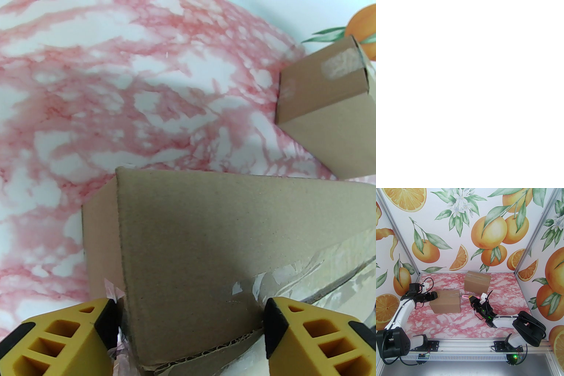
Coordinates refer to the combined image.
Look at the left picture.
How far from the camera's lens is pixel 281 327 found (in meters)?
0.068

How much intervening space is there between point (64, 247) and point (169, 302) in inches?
6.66

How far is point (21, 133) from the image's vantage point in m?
0.190

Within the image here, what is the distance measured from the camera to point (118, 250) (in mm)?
74

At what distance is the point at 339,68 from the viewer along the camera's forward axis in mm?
261

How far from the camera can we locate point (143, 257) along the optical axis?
0.241 feet

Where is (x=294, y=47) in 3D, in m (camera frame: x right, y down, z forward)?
(0.236, -0.314, 0.442)

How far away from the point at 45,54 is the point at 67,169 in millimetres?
136

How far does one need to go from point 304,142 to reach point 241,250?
341mm

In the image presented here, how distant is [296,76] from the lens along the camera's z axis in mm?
344

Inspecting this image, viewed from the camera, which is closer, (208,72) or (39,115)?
(39,115)

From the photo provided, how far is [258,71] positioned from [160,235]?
369 mm

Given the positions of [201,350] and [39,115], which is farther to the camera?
[39,115]

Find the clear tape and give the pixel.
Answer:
[293, 272]

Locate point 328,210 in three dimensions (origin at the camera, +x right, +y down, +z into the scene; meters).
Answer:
(0.081, 0.013, 0.125)

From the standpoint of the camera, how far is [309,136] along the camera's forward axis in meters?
0.347

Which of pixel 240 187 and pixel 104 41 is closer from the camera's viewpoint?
pixel 240 187

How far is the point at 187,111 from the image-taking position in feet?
0.928
